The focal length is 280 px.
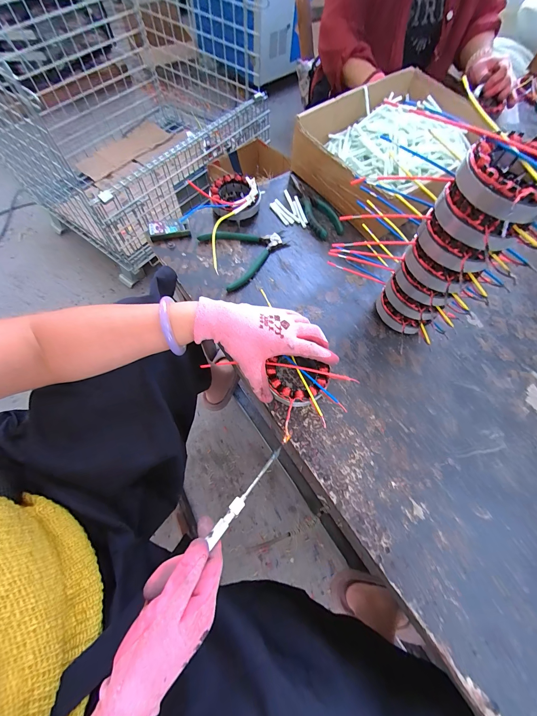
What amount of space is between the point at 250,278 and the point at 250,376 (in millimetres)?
185

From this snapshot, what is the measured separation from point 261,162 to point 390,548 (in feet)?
4.010

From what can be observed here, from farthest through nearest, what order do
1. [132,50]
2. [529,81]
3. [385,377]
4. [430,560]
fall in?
[132,50], [529,81], [385,377], [430,560]

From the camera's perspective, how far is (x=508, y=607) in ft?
0.964

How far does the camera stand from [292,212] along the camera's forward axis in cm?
50.1

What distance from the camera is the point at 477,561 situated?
31.1 centimetres

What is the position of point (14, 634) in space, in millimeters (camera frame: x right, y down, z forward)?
(-209, 228, 228)

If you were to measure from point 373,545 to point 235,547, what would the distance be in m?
0.598

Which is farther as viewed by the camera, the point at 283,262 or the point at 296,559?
the point at 296,559

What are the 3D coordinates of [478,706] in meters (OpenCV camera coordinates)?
(0.200, 0.332, 0.263)

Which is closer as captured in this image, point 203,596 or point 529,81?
point 203,596

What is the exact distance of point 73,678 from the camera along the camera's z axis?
261 mm

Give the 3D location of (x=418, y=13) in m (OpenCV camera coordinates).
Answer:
(0.362, -0.832, 0.666)

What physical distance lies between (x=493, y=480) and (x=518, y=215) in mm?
308

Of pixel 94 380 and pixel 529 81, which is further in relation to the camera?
pixel 529 81

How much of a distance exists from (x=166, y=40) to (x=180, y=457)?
162.4 centimetres

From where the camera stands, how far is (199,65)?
115.8cm

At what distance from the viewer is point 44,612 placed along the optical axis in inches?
9.82

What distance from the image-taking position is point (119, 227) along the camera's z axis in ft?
2.869

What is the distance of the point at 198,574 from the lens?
0.247m

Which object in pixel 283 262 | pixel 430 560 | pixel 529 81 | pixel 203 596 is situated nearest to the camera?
pixel 203 596

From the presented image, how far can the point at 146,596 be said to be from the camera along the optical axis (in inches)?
9.54

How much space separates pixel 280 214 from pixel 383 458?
42.9 centimetres
